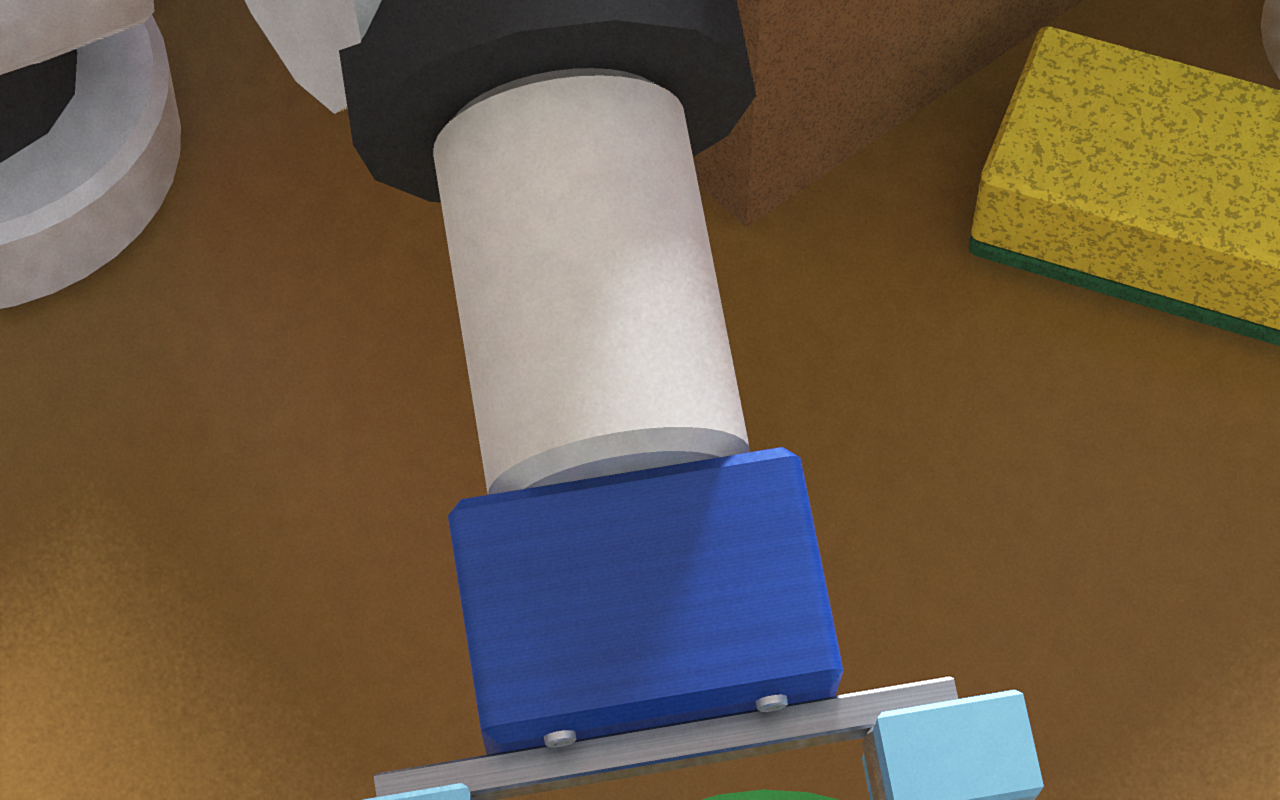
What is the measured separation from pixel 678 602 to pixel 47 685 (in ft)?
1.022

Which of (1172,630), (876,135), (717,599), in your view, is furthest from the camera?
(876,135)

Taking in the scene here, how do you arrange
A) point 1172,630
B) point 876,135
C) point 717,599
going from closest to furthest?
point 717,599 < point 1172,630 < point 876,135

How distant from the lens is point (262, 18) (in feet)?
1.687

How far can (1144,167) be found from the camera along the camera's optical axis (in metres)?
0.753

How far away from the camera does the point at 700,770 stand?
68.2 centimetres

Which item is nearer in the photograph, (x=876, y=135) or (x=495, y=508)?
(x=495, y=508)

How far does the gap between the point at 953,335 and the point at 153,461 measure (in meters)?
0.226

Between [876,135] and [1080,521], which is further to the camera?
[876,135]

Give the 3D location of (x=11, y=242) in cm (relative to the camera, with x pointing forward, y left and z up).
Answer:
(73.9, 17.3, 4.3)

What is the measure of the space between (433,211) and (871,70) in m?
0.134

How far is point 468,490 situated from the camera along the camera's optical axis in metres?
0.730

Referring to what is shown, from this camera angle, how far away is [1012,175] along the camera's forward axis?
0.751m

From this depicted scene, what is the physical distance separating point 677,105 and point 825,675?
0.340 feet

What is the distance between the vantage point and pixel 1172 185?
74.9 centimetres

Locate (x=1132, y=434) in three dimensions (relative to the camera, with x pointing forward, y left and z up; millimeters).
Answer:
(743, -136, -10)

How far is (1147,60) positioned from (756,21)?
131mm

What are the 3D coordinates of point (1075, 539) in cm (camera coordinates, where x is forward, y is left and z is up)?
(72.3, -11.7, -3.7)

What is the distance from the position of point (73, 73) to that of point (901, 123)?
24.3 centimetres

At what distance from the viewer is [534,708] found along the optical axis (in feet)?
1.388

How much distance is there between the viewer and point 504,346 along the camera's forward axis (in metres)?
0.440

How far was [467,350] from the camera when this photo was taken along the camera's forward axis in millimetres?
452

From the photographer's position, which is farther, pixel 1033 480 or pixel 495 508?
pixel 1033 480
